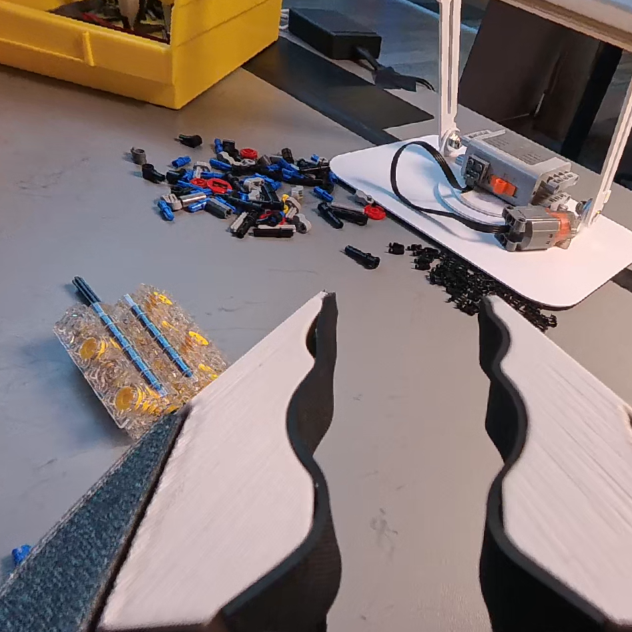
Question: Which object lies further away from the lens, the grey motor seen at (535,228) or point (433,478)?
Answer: the grey motor seen at (535,228)

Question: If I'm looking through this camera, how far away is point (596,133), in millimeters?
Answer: about 2578 millimeters

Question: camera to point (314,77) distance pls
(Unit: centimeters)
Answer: about 60.1 centimeters

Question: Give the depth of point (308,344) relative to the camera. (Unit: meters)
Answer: about 0.117 meters

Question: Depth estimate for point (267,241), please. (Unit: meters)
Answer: about 0.351 meters

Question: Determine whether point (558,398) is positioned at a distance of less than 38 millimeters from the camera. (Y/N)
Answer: N

